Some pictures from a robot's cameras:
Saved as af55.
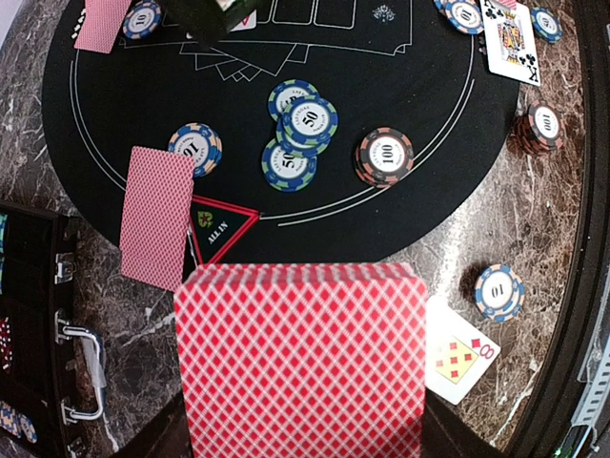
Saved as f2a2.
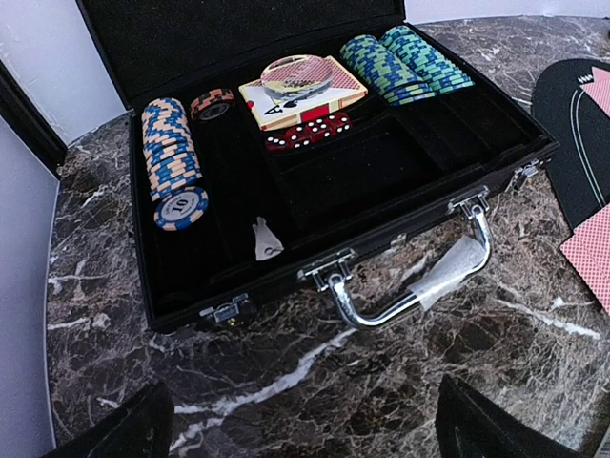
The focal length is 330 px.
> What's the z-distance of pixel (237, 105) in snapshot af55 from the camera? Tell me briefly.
Roughly 241 millimeters from the viewpoint.
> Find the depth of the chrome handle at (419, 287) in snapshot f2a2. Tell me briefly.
About 169 millimeters.
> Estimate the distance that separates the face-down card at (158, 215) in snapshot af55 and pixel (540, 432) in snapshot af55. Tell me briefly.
Around 416 millimeters.
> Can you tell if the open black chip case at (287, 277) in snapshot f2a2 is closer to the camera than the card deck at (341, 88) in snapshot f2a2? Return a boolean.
True
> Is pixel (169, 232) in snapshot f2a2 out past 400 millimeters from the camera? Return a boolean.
False
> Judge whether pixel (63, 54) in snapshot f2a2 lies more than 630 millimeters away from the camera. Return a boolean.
False
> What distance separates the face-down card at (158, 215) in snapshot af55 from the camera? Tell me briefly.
Depth: 235 millimeters.
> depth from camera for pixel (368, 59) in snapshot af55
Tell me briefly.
About 233 millimeters.
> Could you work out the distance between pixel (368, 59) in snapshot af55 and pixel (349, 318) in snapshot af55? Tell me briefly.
Straight line: 227 millimeters.
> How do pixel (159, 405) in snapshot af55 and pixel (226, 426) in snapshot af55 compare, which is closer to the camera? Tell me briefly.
Pixel (226, 426) in snapshot af55, it seems.
